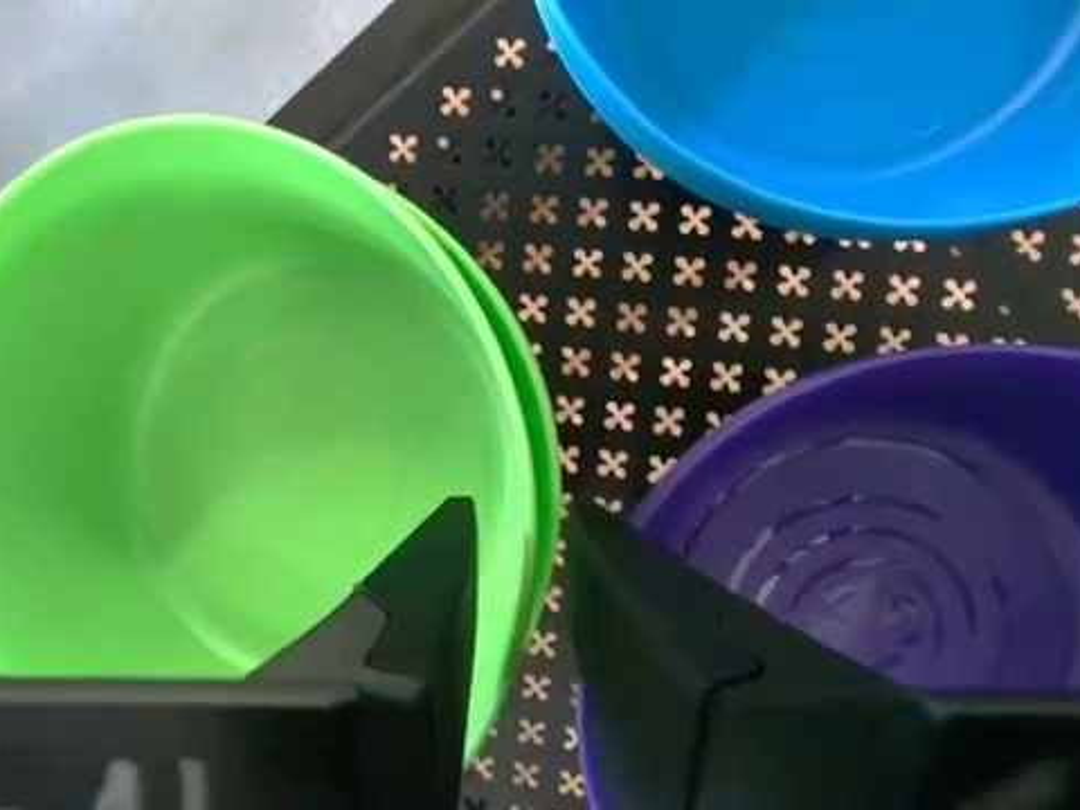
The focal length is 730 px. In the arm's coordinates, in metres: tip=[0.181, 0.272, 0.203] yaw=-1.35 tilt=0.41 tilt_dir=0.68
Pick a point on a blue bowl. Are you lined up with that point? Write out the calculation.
Blue bowl: at (867, 102)
Spot straight below the gripper: (563, 496)
Gap right in the picture ≈ 0.065 m
Gap up in the picture ≈ 0.084 m
Picture right, in the arm's axes = (cos(yaw), sin(yaw)) = (cos(-1.35), sin(-1.35)) = (0.219, -0.976)
Picture up, in the arm's axes = (-sin(yaw), cos(yaw)) = (0.976, 0.219)
Move = gap right × picture right + gap up × picture up = 0.065 × (0.219, -0.976) + 0.084 × (0.976, 0.219) = (0.096, -0.045) m
New position = tip + move = (0.181, 0.272) + (0.096, -0.045) = (0.277, 0.227) m
Distance to move = √(0.096² + (-0.045)²) = 0.106 m
Lined up (within 0.02 m)? 0.106 ≥ 0.02, so no
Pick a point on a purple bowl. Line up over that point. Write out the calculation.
Purple bowl: at (912, 541)
Spot straight below the gripper: (563, 496)
Gap right in the picture ≈ 0.078 m
Gap up in the picture ≈ -0.009 m
Picture right, in the arm's axes = (cos(yaw), sin(yaw)) = (cos(-1.35), sin(-1.35)) = (0.219, -0.976)
Picture up, in the arm's axes = (-sin(yaw), cos(yaw)) = (0.976, 0.219)
Move = gap right × picture right + gap up × picture up = 0.078 × (0.219, -0.976) + (-0.009) × (0.976, 0.219) = (0.008, -0.078) m
New position = tip + move = (0.181, 0.272) + (0.008, -0.078) = (0.189, 0.194) m
Distance to move = √(0.008² + (-0.078)²) = 0.078 m
Lined up before moving (within 0.02 m)? 0.078 ≥ 0.02, so no
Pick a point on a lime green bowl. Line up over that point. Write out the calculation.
Lime green bowl: at (217, 417)
Spot straight below the gripper: (563, 496)
Gap right in the picture ≈ -0.063 m
Gap up in the picture ≈ 0.018 m
Picture right, in the arm's axes = (cos(yaw), sin(yaw)) = (cos(-1.35), sin(-1.35)) = (0.219, -0.976)
Picture up, in the arm's axes = (-sin(yaw), cos(yaw)) = (0.976, 0.219)
Move = gap right × picture right + gap up × picture up = -0.063 × (0.219, -0.976) + 0.018 × (0.976, 0.219) = (0.004, 0.065) m
New position = tip + move = (0.181, 0.272) + (0.004, 0.065) = (0.185, 0.337) m
Distance to move = √(0.004² + 0.065²) = 0.065 m
Lined up before moving (within 0.02 m)? 0.065 ≥ 0.02, so no
